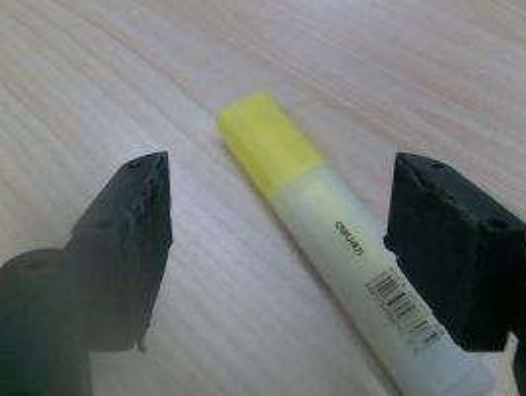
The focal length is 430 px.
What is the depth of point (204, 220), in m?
0.158
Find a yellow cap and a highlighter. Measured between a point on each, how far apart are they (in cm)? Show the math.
Yellow cap: at (275, 153), depth ≈ 15.1 cm
Highlighter: at (337, 230), depth ≈ 13.5 cm
Gap across the image ≈ 3.0 cm
Depth gap = 15.1 − 13.5 = 1.6 cm
Straight-line distance = √(gap across the image² + depth gap²) = √(3.0² + 1.6²) = 3.4 cm
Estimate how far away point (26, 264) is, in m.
0.067
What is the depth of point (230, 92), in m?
0.187
